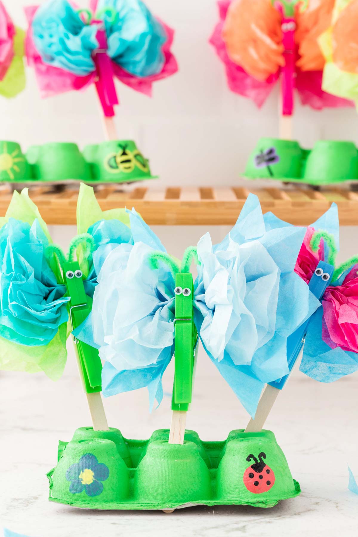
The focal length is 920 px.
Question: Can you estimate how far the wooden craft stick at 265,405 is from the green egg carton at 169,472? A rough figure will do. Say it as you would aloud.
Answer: seventy millimetres

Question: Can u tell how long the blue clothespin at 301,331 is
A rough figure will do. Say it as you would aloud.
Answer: seventy-four millimetres

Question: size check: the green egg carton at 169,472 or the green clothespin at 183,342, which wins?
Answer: the green egg carton

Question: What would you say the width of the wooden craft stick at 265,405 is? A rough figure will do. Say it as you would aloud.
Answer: eight millimetres

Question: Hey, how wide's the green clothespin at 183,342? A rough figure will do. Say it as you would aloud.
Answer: eleven millimetres

